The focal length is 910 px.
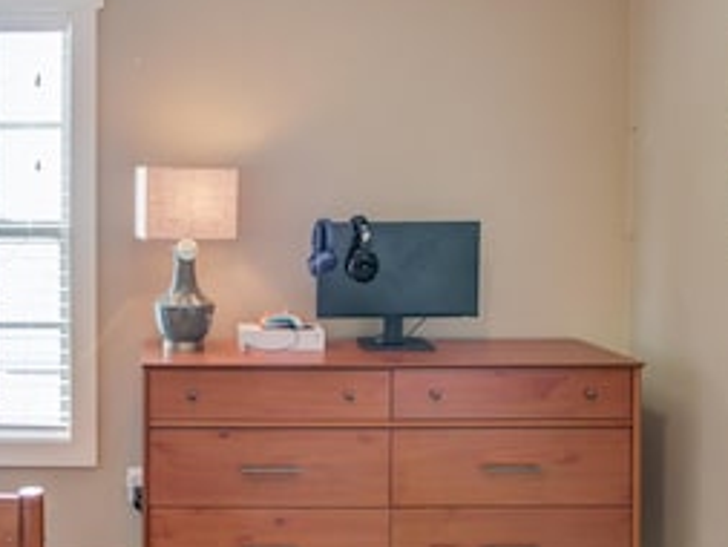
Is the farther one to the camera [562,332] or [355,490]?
[562,332]

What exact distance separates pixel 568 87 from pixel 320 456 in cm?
158

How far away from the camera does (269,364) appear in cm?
273

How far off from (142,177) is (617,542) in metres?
1.81

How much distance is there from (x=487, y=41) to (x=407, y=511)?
163 cm

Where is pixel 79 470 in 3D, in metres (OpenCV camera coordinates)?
(-1.02, 0.71, 3.19)

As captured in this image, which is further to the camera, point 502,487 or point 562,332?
point 562,332

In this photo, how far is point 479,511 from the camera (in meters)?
2.89

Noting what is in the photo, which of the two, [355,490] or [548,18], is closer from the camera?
[355,490]

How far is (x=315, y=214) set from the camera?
3.26 m

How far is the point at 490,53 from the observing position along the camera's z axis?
10.9 ft

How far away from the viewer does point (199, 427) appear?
8.86ft

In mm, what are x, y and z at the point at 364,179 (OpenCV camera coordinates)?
(-13, -334, 3277)

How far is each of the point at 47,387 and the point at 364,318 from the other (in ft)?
3.77

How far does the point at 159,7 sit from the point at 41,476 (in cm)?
172

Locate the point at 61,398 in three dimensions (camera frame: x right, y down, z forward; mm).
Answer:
(-1078, 451, 3156)

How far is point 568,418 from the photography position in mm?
2931

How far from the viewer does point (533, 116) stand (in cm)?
338

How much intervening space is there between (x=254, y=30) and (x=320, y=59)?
255mm

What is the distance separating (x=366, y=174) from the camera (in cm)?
328

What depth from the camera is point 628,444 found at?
9.77 ft
